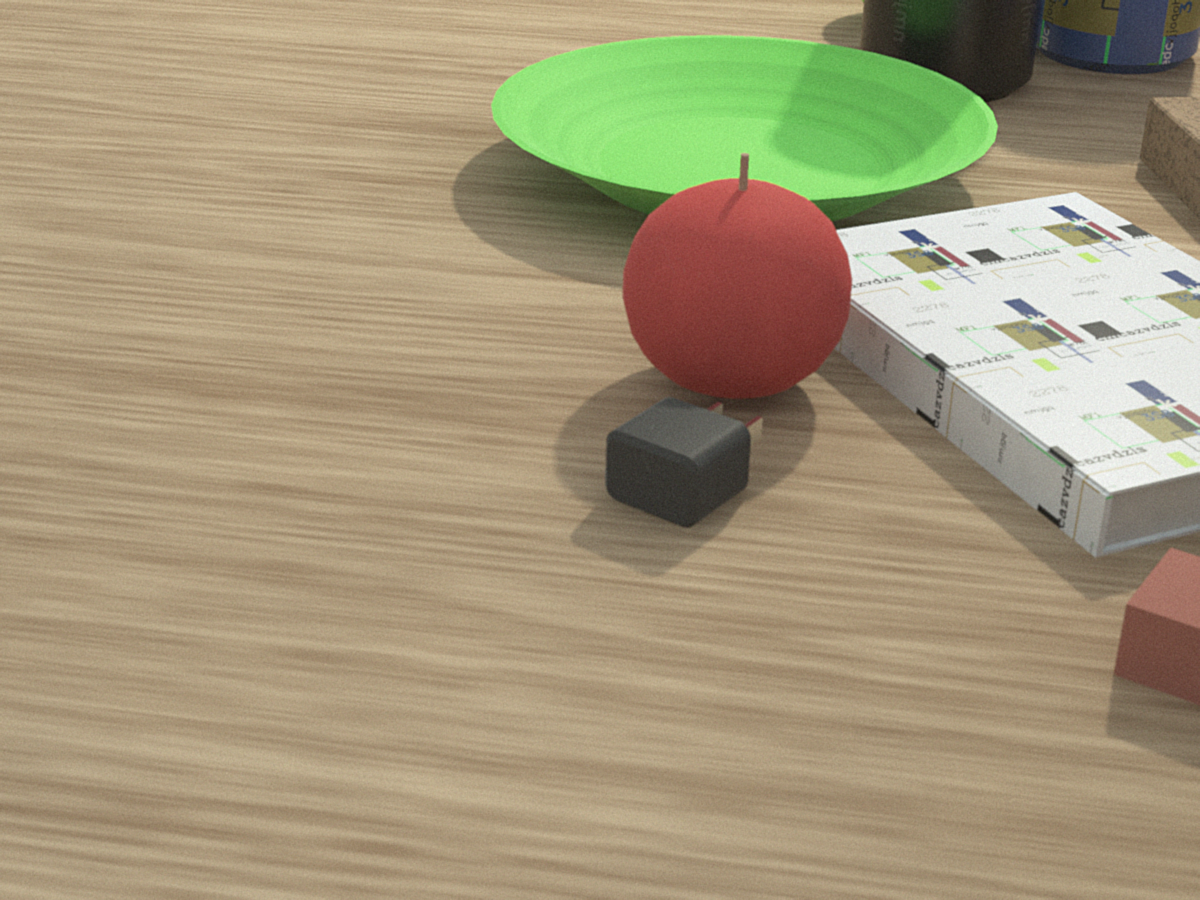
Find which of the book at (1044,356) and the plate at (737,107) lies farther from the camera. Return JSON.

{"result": "plate"}

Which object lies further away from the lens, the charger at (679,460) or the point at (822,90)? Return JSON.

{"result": "point at (822,90)"}

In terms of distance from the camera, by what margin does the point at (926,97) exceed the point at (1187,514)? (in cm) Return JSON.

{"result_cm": 24.2}

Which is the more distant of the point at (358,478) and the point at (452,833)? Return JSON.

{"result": "point at (358,478)"}

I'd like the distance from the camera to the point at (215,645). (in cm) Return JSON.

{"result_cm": 42.9}

